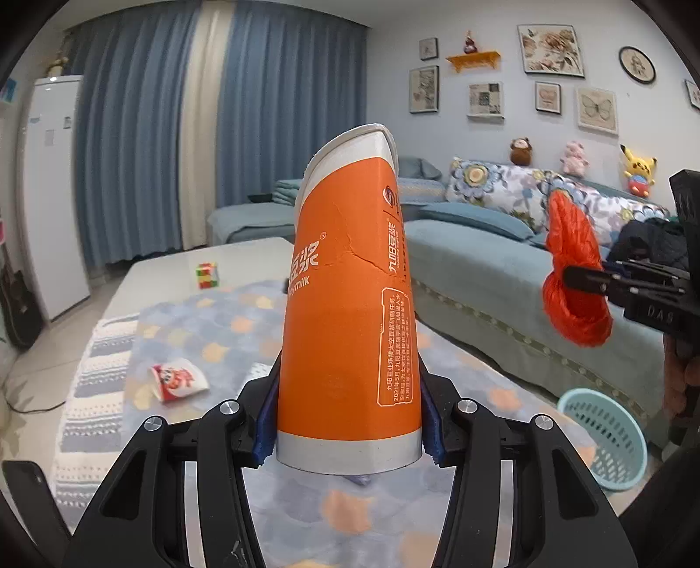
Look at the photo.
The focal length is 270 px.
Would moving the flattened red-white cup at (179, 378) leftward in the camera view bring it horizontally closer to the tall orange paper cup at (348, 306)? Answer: no
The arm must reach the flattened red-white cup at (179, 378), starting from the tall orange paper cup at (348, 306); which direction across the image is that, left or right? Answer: left
